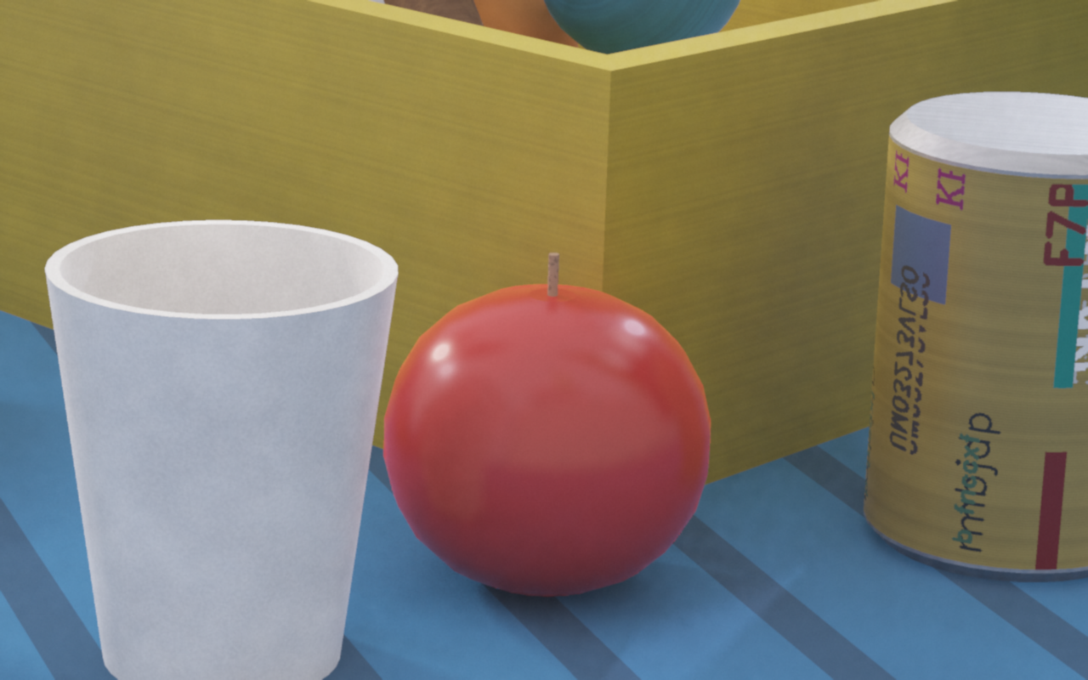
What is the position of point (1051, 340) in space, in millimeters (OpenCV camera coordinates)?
(123, 0, 748)

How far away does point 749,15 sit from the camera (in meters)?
1.051

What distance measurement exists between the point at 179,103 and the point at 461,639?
0.224m

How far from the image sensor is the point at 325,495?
0.677m

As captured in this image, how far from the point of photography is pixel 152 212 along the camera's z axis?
899 mm

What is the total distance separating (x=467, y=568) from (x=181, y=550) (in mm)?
89

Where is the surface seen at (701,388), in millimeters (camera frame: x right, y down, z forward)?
(38, 12, 746)

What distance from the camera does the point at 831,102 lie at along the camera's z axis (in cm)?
83.3

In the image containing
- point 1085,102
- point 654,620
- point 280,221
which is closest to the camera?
point 654,620

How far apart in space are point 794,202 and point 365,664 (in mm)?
198

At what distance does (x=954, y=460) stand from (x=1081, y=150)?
3.26 inches

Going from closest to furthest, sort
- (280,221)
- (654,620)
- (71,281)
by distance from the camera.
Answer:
(71,281), (654,620), (280,221)

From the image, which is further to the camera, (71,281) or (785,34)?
(785,34)

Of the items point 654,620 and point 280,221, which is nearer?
point 654,620

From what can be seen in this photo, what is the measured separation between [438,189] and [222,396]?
172mm

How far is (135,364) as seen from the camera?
65.5cm

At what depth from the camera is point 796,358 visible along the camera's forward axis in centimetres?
84.8

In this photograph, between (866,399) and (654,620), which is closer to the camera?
(654,620)

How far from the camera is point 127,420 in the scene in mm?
662

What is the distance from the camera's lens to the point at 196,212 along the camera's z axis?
0.885 metres

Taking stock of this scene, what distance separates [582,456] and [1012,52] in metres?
0.245

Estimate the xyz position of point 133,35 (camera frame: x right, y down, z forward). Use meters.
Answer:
(-0.118, -0.088, 0.889)

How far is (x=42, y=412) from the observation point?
2.853 feet
